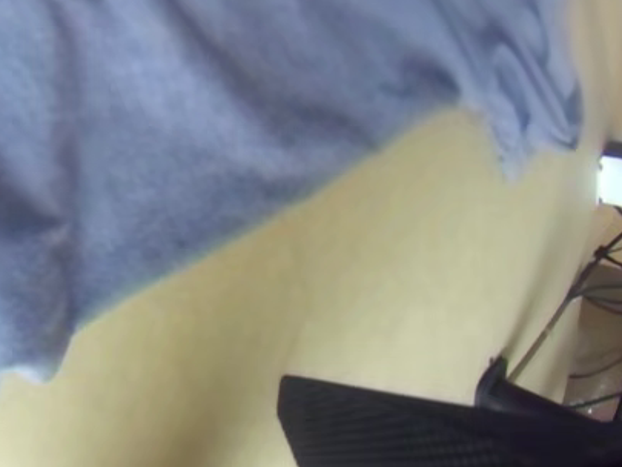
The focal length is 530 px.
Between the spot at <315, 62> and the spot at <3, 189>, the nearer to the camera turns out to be the spot at <3, 189>.
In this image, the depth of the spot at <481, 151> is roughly 33cm.
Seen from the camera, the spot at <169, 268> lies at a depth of 19cm.
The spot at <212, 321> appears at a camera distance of 21cm.
